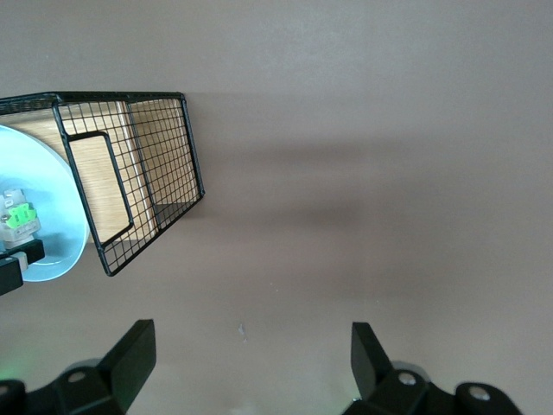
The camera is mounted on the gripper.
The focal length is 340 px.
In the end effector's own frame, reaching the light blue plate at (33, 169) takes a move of 259mm left, 80mm up and 216mm forward.
